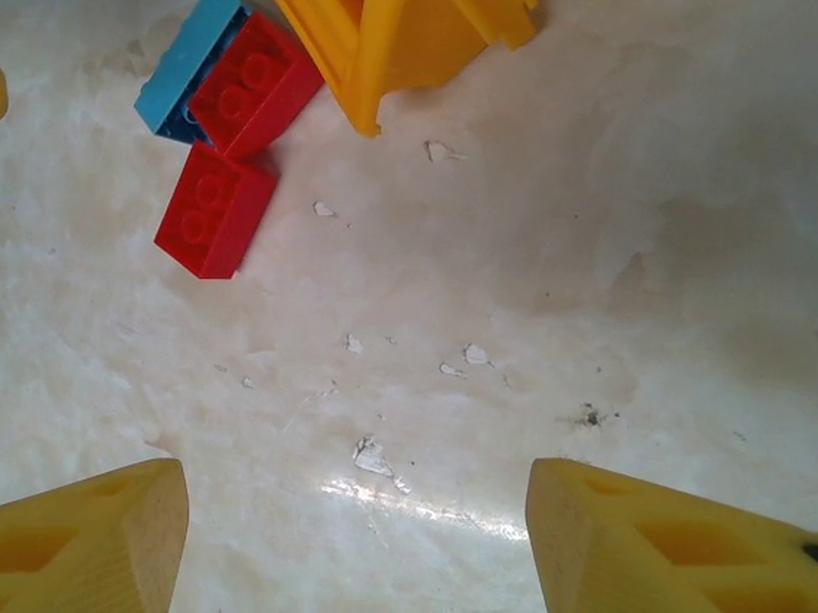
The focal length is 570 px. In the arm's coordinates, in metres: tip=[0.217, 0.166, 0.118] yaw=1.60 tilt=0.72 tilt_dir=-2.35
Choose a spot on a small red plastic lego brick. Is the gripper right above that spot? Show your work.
Small red plastic lego brick: pixel (218, 202)
Spot straight below the gripper: (527, 391)
Error right in the image ≈ -0.114 m
Error up in the image ≈ 0.069 m
Image right, in the arm's axes = (cos(yaw), sin(yaw)) = (cos(1.60), sin(1.60)) = (-0.029, 1.000)
Image up, in the arm's axes = (-sin(yaw), cos(yaw)) = (-1.000, -0.029)
Move = error right × image right + error up × image up = -0.114 × (-0.029, 1.000) + 0.069 × (-1.000, -0.029) = (-0.066, -0.116) m
Target = tip + move = (0.217, 0.166) + (-0.066, -0.116) = (0.151, 0.050) m
Length of the move = √((-0.066)² + (-0.116)²) = 0.133 m
Lined up (within 0.02 m)? 0.133 ≥ 0.02, so no
